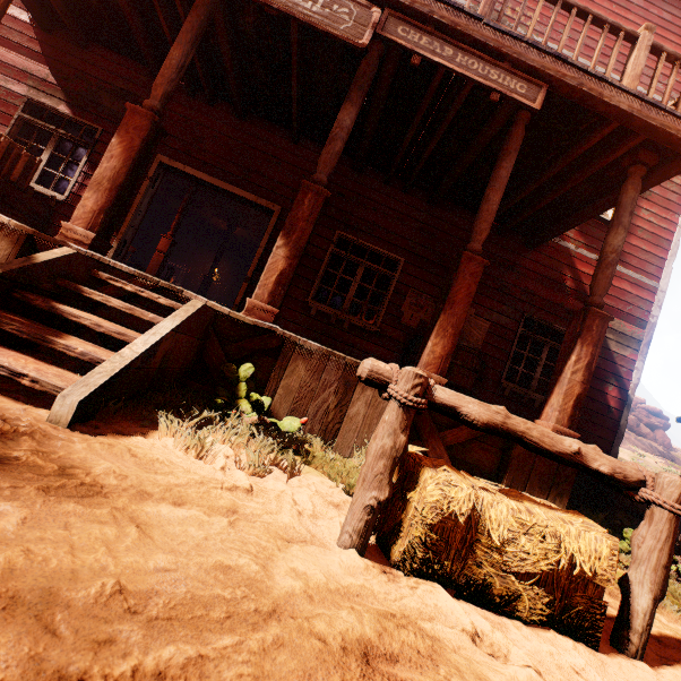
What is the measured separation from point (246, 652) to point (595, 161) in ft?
20.6

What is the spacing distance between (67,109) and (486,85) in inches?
281

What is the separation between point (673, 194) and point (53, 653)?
11136 mm

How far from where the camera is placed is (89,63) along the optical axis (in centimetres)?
653

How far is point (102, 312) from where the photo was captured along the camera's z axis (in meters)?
3.77

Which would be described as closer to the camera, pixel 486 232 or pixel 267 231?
pixel 486 232

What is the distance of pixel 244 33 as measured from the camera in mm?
5113

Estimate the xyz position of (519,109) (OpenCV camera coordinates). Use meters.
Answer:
(2.24, -2.90, 4.51)

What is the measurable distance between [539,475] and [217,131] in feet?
24.7

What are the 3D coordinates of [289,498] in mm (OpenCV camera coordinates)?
(-293, 891, 2060)

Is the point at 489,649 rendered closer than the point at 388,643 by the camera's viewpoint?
No

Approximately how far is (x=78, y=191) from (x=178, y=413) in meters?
5.84

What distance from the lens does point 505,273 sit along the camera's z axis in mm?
7202

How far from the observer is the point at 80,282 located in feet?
10.6

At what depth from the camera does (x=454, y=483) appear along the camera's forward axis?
1.75 m

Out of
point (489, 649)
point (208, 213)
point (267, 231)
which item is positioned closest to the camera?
point (489, 649)

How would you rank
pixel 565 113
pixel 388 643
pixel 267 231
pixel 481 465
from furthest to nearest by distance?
pixel 267 231
pixel 565 113
pixel 481 465
pixel 388 643

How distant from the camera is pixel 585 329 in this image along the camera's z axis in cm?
427

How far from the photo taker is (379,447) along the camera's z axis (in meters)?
1.78

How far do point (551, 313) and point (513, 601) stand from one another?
6.75m

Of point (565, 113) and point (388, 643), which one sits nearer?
point (388, 643)

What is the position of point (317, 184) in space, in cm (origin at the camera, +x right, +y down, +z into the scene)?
(-26, -175, 403)

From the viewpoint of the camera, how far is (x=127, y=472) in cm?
161
